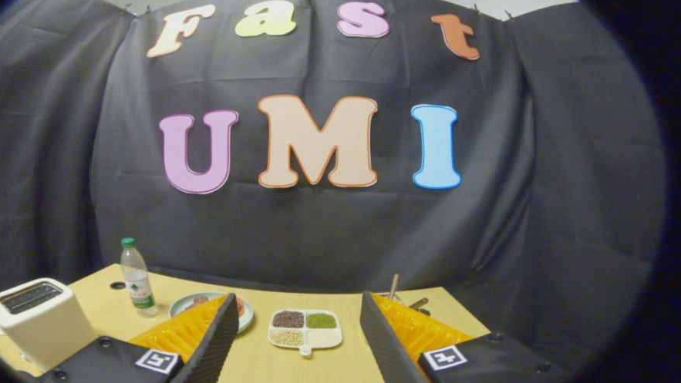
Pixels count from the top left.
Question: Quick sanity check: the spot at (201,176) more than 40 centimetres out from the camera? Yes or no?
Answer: yes

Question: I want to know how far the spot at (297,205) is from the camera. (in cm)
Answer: 69.9 centimetres

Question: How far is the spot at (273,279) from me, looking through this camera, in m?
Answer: 0.729 metres

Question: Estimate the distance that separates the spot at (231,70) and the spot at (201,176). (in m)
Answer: 0.385 metres

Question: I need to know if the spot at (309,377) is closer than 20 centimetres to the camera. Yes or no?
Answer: no

